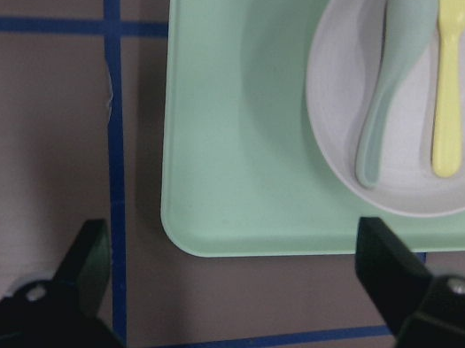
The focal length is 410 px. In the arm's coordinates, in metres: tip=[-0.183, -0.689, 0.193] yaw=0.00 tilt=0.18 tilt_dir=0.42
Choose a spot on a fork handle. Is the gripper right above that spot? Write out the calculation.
Fork handle: pixel (446, 142)
Where the gripper would land: (191, 166)
Offset right in the image ≈ 0.185 m
Offset up in the image ≈ 0.012 m
Image right, in the arm's axes = (cos(yaw), sin(yaw)) = (cos(0.00), sin(0.00)) = (1.000, 0.000)
Image up, in the arm's axes = (-sin(yaw), cos(yaw)) = (0.000, 1.000)
Move = offset right × image right + offset up × image up = 0.185 × (1.000, 0.000) + 0.012 × (0.000, 1.000) = (0.185, 0.012) m
Goal = tip + move = (-0.183, -0.689) + (0.185, 0.012) = (0.002, -0.677) m
Distance to move = √(0.185² + 0.012²) = 0.185 m
Lined up (within 0.02 m)? 0.185 ≥ 0.02, so no
